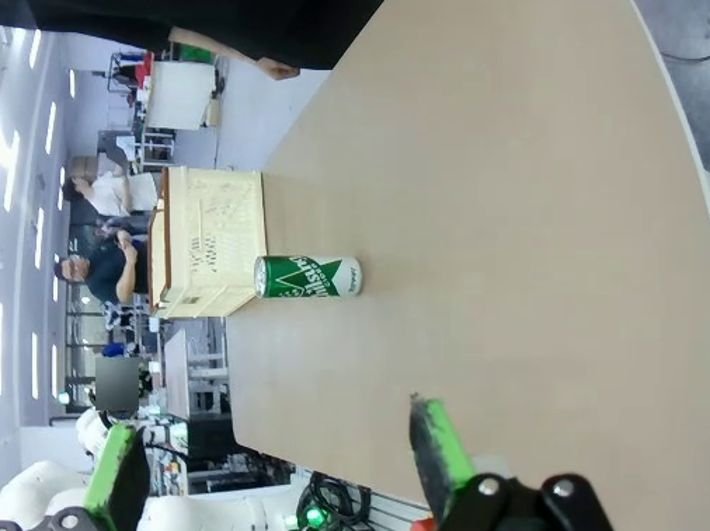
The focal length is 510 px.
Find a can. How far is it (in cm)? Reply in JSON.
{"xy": [281, 275], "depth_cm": 60.9}
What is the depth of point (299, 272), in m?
0.62
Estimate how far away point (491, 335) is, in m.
0.43
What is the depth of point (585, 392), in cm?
32.2
